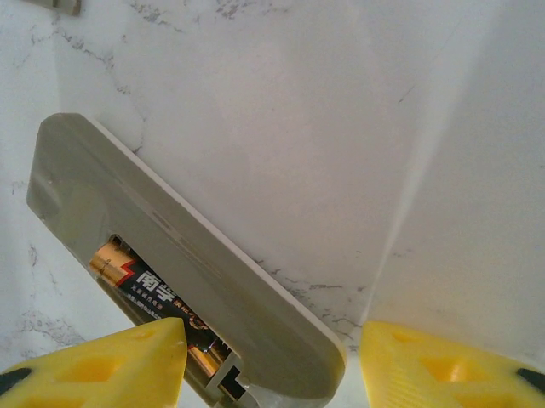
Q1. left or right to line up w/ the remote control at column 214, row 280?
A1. My answer: left.

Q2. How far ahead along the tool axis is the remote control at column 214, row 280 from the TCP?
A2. 0.6 cm ahead.

